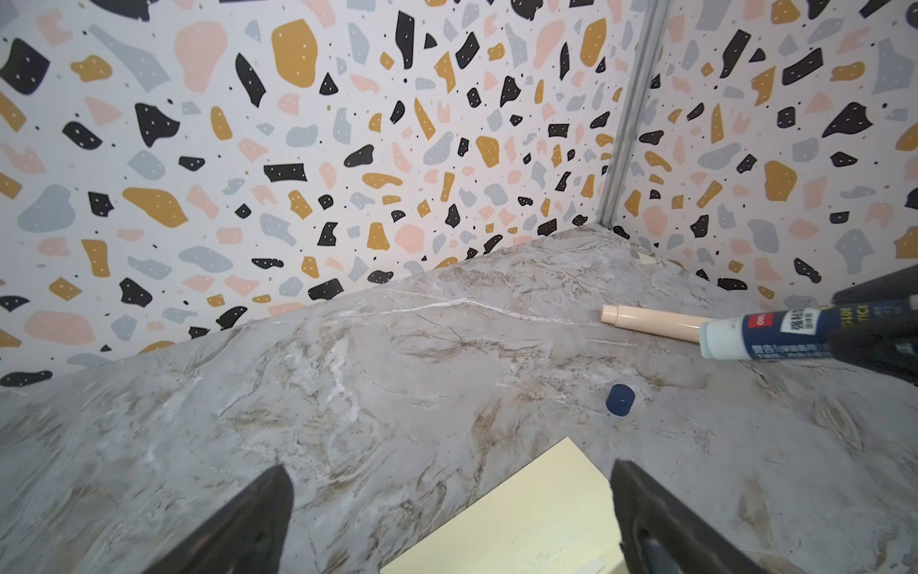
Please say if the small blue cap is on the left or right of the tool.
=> right
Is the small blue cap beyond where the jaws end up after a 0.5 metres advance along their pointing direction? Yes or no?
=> No.
